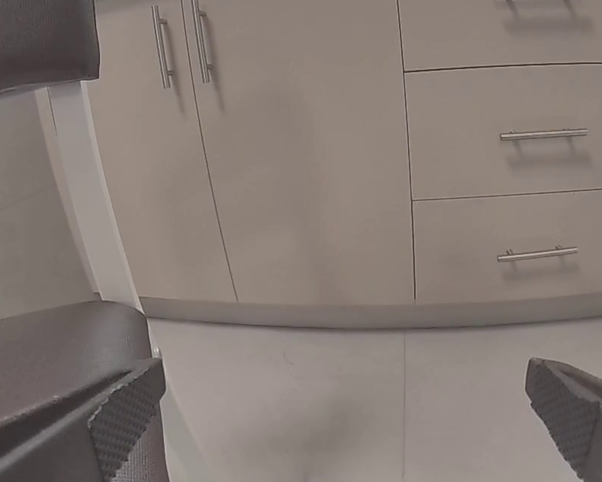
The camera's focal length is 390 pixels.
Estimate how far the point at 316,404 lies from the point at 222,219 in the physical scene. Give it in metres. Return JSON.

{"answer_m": 0.395}

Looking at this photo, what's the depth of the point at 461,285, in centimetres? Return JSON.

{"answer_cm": 71.8}

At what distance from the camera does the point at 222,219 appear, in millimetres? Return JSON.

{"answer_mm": 773}

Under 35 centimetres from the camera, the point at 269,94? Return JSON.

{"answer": false}

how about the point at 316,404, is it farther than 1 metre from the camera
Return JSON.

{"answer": false}

